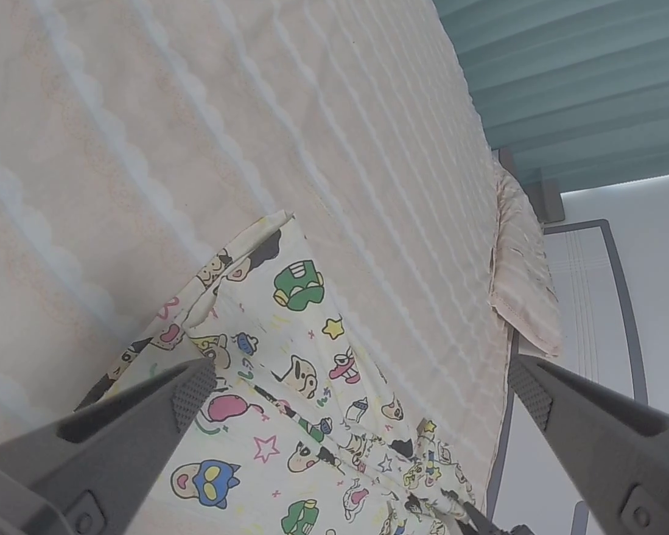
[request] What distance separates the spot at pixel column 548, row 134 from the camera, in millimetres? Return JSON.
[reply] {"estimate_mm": 1305}
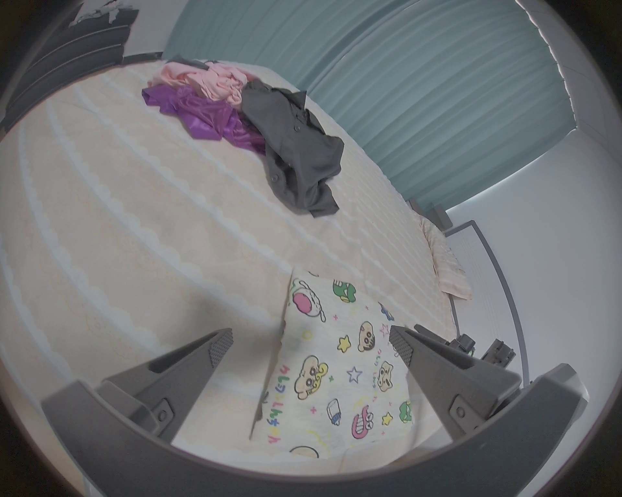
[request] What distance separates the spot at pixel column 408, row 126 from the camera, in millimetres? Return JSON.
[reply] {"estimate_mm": 1016}
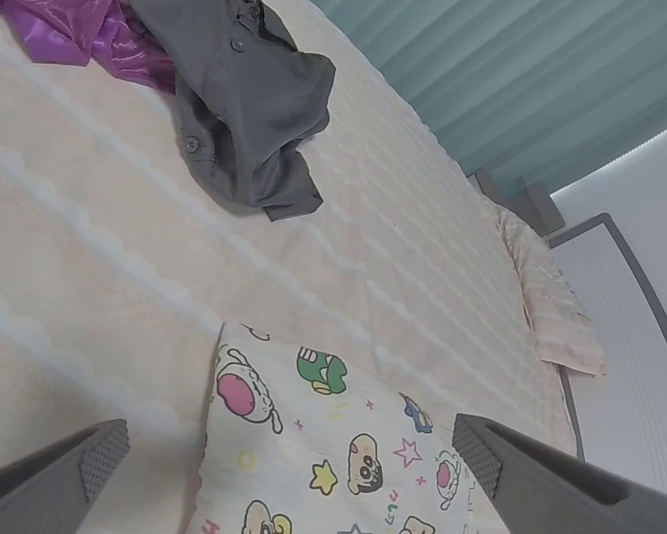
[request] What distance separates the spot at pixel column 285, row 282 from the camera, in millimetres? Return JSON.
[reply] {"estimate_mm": 305}
